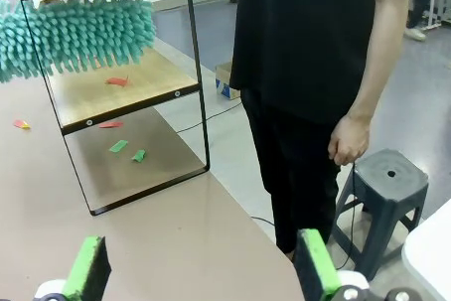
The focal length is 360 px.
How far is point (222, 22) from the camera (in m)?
4.260
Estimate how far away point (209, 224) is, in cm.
49.6
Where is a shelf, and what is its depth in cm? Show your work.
Position in the image: (125, 89)
Opposite edges: (55, 107), (176, 66)
Size in the image = sqrt((176 - 55)^2 + (107 - 66)^2) = 128 px
Physical size ≈ 20.1 cm
Depth = focal length * physical size / size in the image = 360 * 20.1 / 128 = 56.5 cm
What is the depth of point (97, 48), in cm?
46.3
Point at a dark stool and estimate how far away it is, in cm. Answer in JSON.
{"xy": [386, 185], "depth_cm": 103.7}
